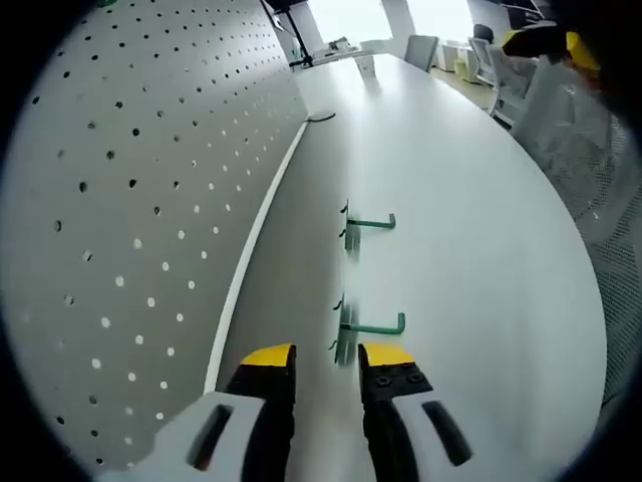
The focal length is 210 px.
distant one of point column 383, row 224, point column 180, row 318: point column 383, row 224
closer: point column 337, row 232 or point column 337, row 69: point column 337, row 232
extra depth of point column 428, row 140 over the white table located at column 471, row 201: 72 millimetres
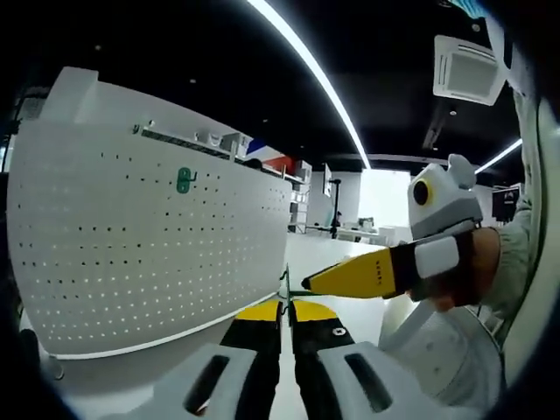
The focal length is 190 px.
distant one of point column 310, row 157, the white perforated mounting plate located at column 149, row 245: point column 310, row 157
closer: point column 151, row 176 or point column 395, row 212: point column 151, row 176
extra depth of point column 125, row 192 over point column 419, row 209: 52 millimetres
